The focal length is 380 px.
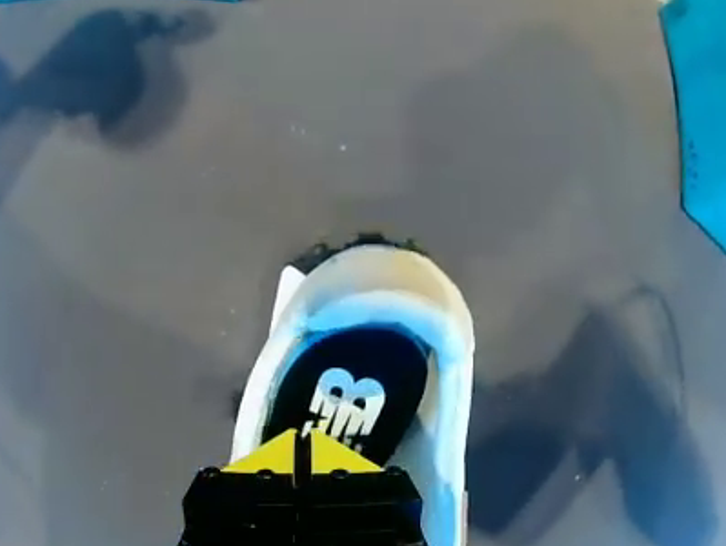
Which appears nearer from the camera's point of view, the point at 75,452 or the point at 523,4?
the point at 75,452

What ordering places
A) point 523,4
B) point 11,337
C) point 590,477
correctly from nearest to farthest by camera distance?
point 11,337 → point 590,477 → point 523,4

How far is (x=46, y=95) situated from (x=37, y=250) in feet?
0.43

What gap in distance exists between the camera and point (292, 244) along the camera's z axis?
0.22 m

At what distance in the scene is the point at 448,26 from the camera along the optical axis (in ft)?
0.80

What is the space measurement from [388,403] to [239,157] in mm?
166

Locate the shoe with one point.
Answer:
(423, 324)

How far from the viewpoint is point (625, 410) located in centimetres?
23.6

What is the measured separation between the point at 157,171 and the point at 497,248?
219mm

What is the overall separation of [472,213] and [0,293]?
340 mm

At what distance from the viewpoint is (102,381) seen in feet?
0.64

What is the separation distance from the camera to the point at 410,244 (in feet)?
0.73

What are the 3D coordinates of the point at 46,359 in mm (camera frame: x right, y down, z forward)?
(-214, 58, 191)

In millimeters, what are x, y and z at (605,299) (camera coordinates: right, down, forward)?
(178, 16, 239)

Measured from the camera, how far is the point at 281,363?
0.421 ft

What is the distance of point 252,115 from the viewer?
0.722ft

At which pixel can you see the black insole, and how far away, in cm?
(344, 392), 13.7 cm

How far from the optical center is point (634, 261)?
0.804 feet

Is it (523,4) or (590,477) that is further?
(523,4)
